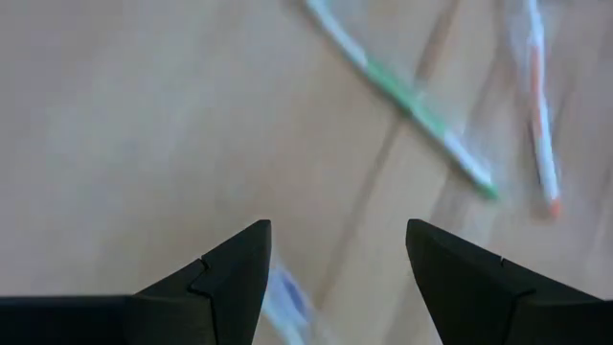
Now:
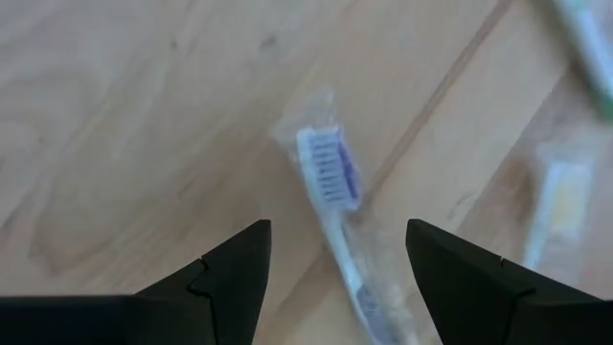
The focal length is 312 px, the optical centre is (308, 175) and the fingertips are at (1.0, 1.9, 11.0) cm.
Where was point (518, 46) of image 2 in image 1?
[410, 164]
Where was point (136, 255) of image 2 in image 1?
out of view
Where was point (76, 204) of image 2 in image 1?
out of view
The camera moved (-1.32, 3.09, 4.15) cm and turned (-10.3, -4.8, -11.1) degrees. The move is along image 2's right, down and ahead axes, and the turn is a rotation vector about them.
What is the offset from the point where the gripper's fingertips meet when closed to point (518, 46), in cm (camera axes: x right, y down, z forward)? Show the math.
Same point in image 1: (410, 164)
Lens distortion: small
Without the rotation = (410, 164) rotated by (10.3, 4.8, 11.1) degrees = (448, 130)
Parallax in y = 130 - 46 = 84 px
Pixels from centre = 130 - 175 = -45 px
Depth = (focal length * move down - pixels from centre * move ahead) / parallax = (312 * 3.09 - (-45) * 4.15) / 84 = (964.08 - (-186.75)) / 84 = 1150.83 / 84 = 13.7 cm
Right of the camera ~ 9.4 cm
Down from the camera ~ -5.8 cm
From the fingertips = (right, down, depth) - fingertips = (9.4, -5.8, 13.7) - (1.0, 1.9, 11.0) = (8.4, -7.7, 2.7) cm
If I closed now, would that point be between the fingertips? no
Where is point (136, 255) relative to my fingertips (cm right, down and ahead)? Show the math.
Same point in image 1: out of view, so can't triangulate
Depth by eye ~ 10.5 cm
Right of the camera = (x - centre x) * depth / focal length = (136 - 308) * 10.5 / 312 = -5.8 cm
Down from the camera = (y - centre y) * depth / focal length = (255 - 175) * 10.5 / 312 = 2.7 cm
From the fingertips = (right, down, depth) - fingertips = (-5.8, 2.7, 10.5) - (1.0, 1.9, 11.0) = (-6.8, 0.8, -0.5) cm
If I closed now, would that point be between the fingertips? no
